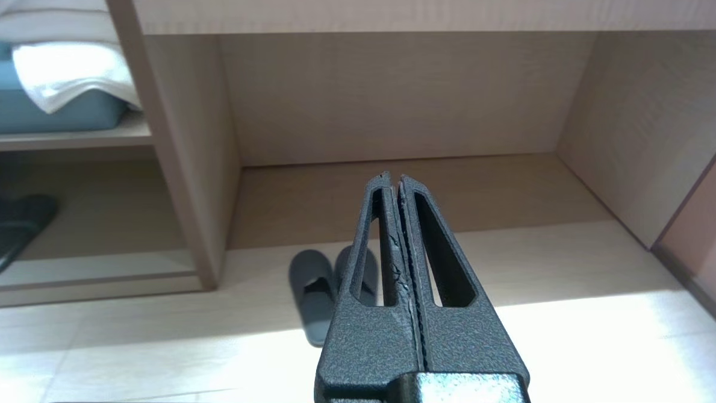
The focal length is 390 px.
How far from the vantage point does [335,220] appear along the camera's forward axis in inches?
45.14

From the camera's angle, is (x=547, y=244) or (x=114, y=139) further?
(x=547, y=244)

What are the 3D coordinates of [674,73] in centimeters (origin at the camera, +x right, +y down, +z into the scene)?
(78.4, -31.8, 93.2)

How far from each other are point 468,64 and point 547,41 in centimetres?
24.8

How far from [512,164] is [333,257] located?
0.754m

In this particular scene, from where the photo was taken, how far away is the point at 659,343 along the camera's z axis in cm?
84.1

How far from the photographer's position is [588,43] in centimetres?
118.6

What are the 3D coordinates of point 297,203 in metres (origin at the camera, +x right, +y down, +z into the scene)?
(-0.185, 0.007, 1.198)

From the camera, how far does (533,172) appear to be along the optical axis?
133.9 cm

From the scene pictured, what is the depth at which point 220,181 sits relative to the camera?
1.029m

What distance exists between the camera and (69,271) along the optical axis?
896 millimetres

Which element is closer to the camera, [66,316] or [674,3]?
[674,3]

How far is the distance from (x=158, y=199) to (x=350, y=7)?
31.57 inches

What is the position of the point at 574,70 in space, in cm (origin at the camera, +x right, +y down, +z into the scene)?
(70.6, -42.6, 123.8)

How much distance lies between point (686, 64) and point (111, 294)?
147.3cm

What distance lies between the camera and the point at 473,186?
1.274 metres

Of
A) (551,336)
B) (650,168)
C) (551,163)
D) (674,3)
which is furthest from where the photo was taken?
(551,163)

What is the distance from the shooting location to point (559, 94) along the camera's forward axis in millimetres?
1285

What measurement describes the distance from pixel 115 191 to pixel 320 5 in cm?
87.3

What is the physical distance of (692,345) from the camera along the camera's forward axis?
836mm

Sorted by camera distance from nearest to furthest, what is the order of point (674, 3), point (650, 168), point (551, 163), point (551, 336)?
point (674, 3), point (551, 336), point (650, 168), point (551, 163)

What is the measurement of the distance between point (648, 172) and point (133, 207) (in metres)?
1.407

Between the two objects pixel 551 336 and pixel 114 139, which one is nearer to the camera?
pixel 114 139
